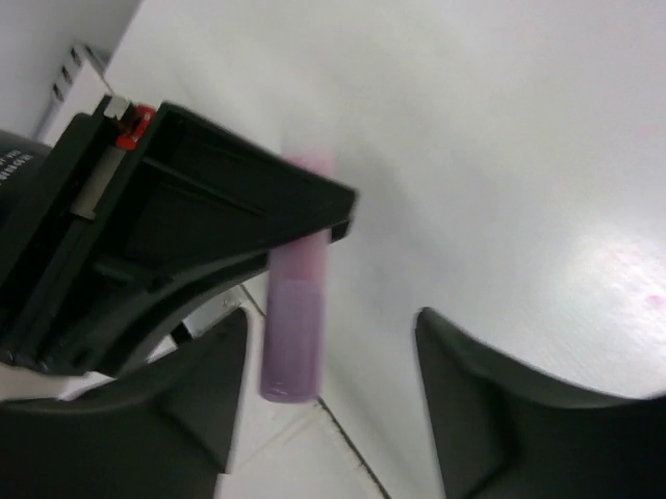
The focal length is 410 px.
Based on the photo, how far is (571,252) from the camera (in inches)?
11.22

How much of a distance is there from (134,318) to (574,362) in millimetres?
283

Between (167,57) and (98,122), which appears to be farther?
(167,57)

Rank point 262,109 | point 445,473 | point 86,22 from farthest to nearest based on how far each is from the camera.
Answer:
point 86,22 → point 262,109 → point 445,473

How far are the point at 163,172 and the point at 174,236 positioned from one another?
0.024m

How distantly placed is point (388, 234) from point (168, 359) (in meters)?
0.268

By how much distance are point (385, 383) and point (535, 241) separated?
0.169 m

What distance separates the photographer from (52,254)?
0.135 meters

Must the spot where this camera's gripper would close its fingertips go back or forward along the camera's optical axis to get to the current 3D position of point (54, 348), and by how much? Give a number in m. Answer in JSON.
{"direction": "back", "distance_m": 0.026}

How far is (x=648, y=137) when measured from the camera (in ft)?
0.861

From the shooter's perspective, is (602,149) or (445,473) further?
(602,149)

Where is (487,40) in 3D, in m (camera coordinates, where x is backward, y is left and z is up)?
(-0.306, -0.112, 0.160)

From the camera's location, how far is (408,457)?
346 millimetres

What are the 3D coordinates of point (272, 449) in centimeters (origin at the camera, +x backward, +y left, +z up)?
(-41.2, 6.7, -20.0)

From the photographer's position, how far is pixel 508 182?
30.3 centimetres

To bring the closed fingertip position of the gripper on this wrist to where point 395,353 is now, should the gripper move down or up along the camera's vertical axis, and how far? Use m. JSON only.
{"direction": "down", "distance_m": 0.063}

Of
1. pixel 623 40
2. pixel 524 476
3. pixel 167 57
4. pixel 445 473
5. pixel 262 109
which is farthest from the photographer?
pixel 167 57

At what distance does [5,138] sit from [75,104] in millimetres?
493

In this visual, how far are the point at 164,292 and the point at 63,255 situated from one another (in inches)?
1.32

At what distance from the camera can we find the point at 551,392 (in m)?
0.071

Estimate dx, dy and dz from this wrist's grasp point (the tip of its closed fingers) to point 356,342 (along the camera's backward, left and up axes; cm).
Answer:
(-21.7, -1.8, -5.7)

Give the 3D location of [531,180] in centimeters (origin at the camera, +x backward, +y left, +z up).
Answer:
(-29.5, -14.0, 5.2)

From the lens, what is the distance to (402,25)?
336 mm

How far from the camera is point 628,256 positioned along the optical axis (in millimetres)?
270

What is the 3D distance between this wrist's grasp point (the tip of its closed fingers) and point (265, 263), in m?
0.041

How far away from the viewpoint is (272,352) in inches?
5.85

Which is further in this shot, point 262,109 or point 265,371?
point 262,109
